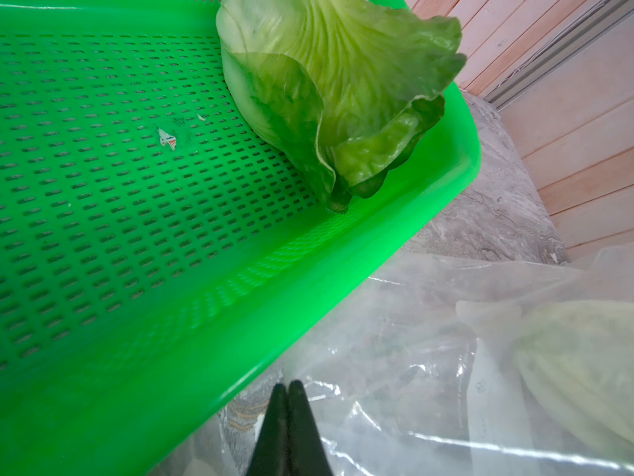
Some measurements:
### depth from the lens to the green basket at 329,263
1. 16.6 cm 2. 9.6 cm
2

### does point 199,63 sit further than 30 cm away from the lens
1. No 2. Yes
1

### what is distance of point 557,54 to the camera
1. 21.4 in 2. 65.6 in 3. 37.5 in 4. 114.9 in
1

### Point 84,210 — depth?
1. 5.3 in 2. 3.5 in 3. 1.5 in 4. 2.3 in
1

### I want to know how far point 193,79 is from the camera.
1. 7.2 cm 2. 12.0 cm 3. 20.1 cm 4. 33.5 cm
3

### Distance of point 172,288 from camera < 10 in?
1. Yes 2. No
1

